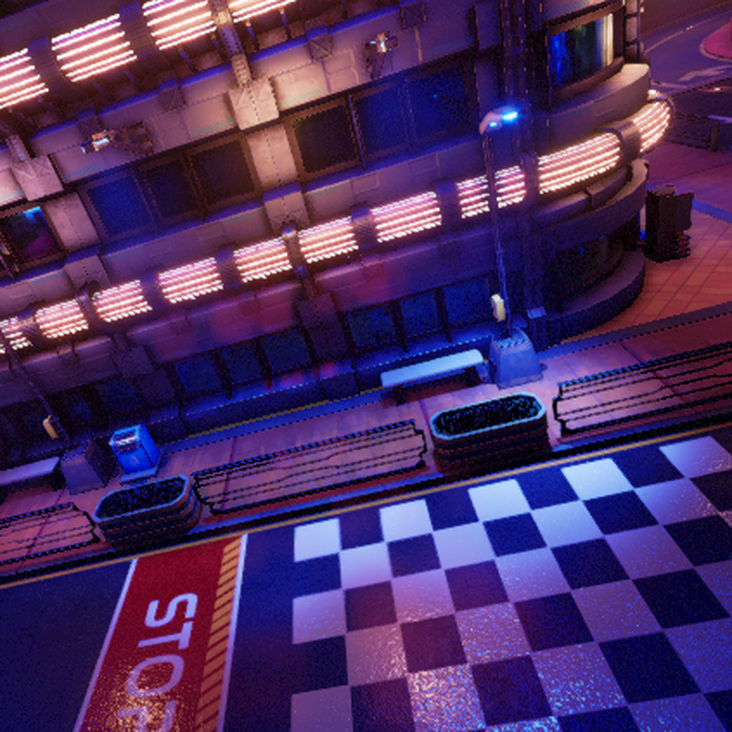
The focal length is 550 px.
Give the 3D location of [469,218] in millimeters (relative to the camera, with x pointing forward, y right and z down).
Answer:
(13401, 2294, -3322)

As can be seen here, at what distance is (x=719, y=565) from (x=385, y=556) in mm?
5188

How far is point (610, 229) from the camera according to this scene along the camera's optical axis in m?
14.2

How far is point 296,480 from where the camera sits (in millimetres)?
12435

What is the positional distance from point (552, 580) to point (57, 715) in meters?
8.65

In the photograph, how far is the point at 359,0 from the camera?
37.2 feet

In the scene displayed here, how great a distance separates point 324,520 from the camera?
1138 centimetres

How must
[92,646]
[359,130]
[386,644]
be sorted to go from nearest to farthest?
[386,644] → [92,646] → [359,130]

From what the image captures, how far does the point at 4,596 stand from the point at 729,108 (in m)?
37.5

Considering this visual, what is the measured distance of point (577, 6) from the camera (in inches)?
465

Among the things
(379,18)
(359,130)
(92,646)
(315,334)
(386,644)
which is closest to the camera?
(386,644)

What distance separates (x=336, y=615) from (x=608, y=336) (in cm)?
980

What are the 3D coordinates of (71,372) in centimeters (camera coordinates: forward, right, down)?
(1405, -789, 21)

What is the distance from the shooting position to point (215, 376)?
1532 cm

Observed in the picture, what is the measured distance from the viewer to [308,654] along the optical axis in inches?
342

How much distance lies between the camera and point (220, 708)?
26.7 feet

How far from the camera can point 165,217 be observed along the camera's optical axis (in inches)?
521

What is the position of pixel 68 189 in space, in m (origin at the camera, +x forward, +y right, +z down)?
(12.12, -6.72, -3.92)

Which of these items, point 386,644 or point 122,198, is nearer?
point 386,644

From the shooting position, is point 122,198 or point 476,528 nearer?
point 476,528

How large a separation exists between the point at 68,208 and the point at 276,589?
32.3 feet

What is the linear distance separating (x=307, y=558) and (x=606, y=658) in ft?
17.3
